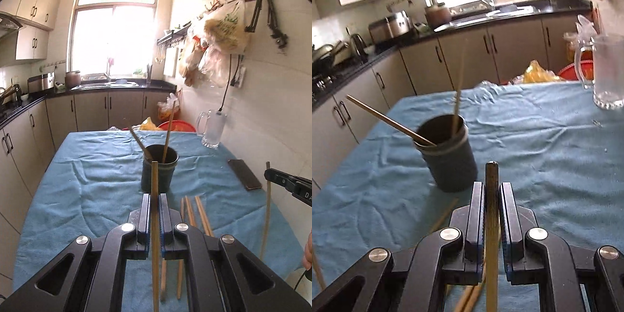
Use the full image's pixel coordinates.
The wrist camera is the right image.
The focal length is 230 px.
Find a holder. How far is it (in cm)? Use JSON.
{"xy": [447, 159], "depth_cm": 31.6}
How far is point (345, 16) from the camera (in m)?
1.611
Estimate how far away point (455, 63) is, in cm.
162.1
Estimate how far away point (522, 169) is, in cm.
36.9
